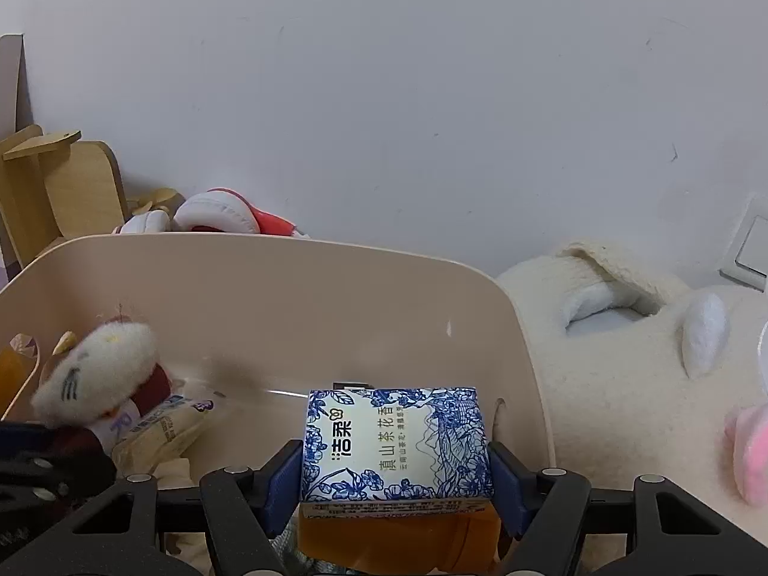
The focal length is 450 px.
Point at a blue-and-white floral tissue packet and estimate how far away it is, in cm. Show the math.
Location: (380, 452)
Endpoints: (303, 452), (486, 451)
Size in the image = √((486 - 303)² + (452 - 451)²) = 183 px
True size ≈ 5.5 cm
Distance from the camera = focal length · true size / size in the image = 450 · 5.5 / 183 = 13.5 cm
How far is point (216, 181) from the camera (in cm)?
38.9
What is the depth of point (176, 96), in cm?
33.3
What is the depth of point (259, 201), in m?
0.395
